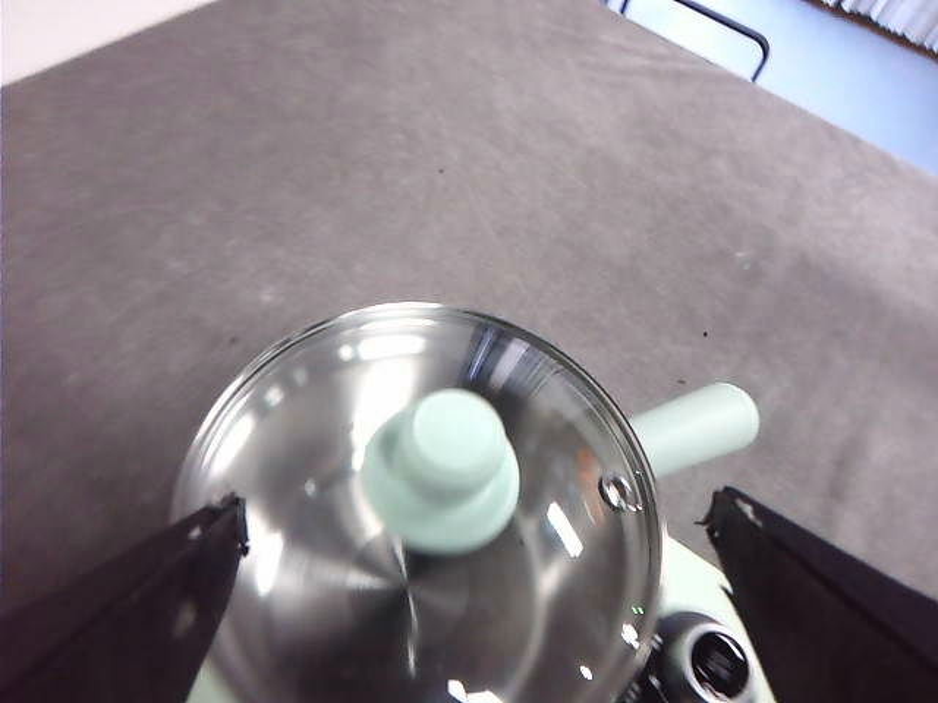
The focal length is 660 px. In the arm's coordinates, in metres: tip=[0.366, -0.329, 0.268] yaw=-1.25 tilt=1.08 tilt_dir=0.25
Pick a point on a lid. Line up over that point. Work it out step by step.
Lid: at (349, 608)
Going straight down, the gripper lands at: (443, 671)
Offset right in the image ≈ -0.030 m
Offset up in the image ≈ 0.016 m
Image right, in the arm's axes = (cos(yaw), sin(yaw)) = (cos(-1.25), sin(-1.25)) = (0.315, -0.949)
Image up, in the arm's axes = (-sin(yaw), cos(yaw)) = (0.949, 0.315)
Move = offset right × image right + offset up × image up = -0.030 × (0.315, -0.949) + 0.016 × (0.949, 0.315) = (0.006, 0.034) m
Target = tip + move = (0.366, -0.329) + (0.006, 0.034) = (0.372, -0.295) m
Length of the move = √(0.006² + 0.034²) = 0.035 m
Already lined up (within 0.02 m)? 0.035 ≥ 0.02, so no
